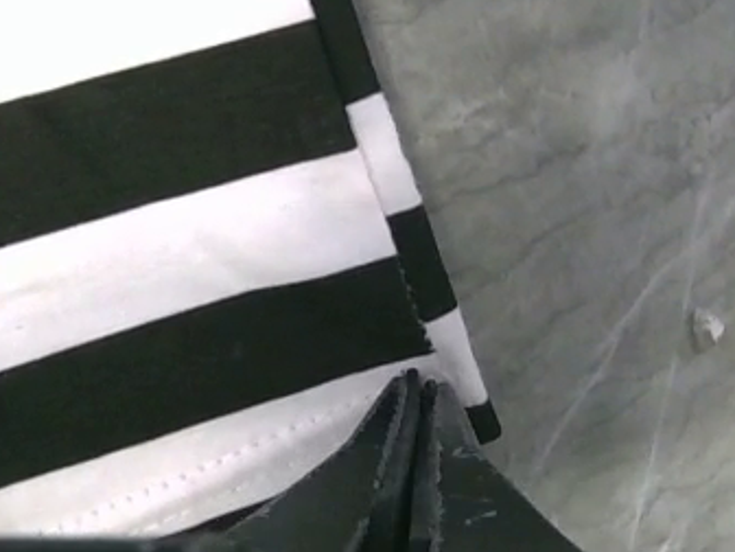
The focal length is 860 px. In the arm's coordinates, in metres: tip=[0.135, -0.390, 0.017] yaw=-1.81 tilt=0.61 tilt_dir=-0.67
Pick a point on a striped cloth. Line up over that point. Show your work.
Striped cloth: pixel (99, 248)
Spot straight below the gripper: (417, 386)
Offset right in the picture ≈ -0.050 m
Offset up in the picture ≈ 0.029 m
Picture right, in the arm's axes = (cos(yaw), sin(yaw)) = (cos(-1.81), sin(-1.81)) = (-0.237, -0.972)
Picture up, in the arm's axes = (-sin(yaw), cos(yaw)) = (0.972, -0.237)
Move = offset right · picture right + offset up · picture up = -0.050 · (-0.237, -0.972) + 0.029 · (0.972, -0.237) = (0.040, 0.042) m
New position = tip + move = (0.135, -0.390) + (0.040, 0.042) = (0.175, -0.348) m
Distance to move = √(0.040² + 0.042²) = 0.058 m
Lined up to begin with (within 0.02 m)? 0.058 ≥ 0.02, so no
